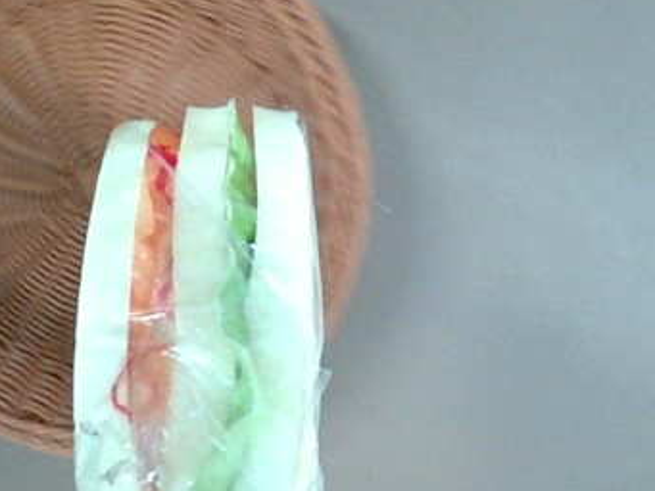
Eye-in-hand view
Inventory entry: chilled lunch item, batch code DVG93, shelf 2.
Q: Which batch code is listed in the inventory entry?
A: The batch code listed is DVG93.
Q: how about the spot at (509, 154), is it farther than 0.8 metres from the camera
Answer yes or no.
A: No
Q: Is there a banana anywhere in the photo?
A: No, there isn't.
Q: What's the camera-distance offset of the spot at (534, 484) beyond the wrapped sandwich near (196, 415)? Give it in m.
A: ~0.311 metres
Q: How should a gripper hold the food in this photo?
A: Gently, to avoid squashing it.
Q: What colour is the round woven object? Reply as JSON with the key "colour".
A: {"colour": "brown"}
